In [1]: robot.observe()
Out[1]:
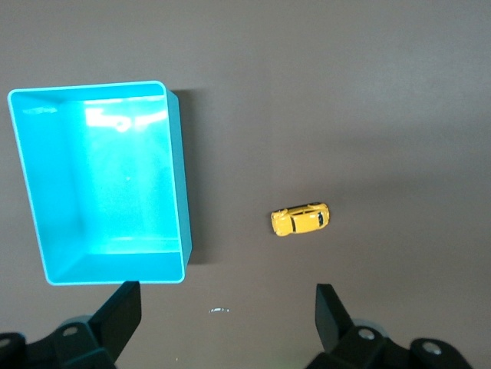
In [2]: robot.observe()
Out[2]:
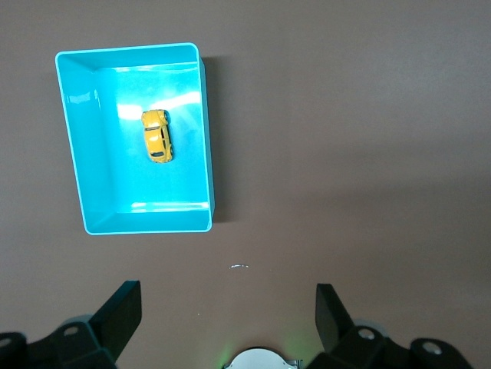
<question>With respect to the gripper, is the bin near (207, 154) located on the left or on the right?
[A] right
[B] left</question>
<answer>[B]</answer>
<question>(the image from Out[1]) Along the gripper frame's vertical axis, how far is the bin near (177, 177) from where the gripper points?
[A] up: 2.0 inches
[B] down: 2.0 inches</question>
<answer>[A]</answer>
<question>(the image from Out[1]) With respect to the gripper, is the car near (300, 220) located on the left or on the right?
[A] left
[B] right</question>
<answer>[B]</answer>
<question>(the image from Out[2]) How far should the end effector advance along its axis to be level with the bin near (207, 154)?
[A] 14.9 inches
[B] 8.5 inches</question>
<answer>[A]</answer>
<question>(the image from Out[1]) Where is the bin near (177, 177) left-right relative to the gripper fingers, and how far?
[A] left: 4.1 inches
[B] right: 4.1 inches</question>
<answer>[A]</answer>
